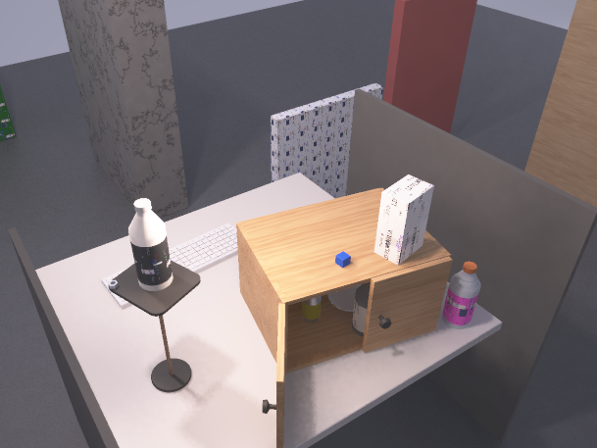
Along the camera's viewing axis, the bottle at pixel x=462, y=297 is 1.38 meters out.
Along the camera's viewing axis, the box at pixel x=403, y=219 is 1.20 meters out.
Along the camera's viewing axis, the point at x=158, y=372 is 1.29 meters out.
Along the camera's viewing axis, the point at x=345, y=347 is 1.37 meters out.
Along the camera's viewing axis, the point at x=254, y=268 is 1.32 meters out.
